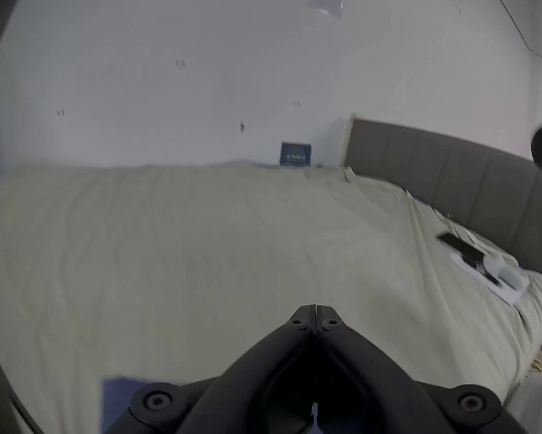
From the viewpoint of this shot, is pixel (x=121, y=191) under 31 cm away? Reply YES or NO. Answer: NO.
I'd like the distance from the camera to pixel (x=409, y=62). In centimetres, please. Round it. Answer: 113 cm from the camera.
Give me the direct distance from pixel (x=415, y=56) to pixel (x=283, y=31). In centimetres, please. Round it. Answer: About 99 cm apart.
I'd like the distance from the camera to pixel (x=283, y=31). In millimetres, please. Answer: 911 mm.
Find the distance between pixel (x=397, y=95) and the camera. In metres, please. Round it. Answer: The camera is 1.23 m from pixel (x=397, y=95).
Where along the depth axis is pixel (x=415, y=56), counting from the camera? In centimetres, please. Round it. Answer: About 111 cm from the camera.
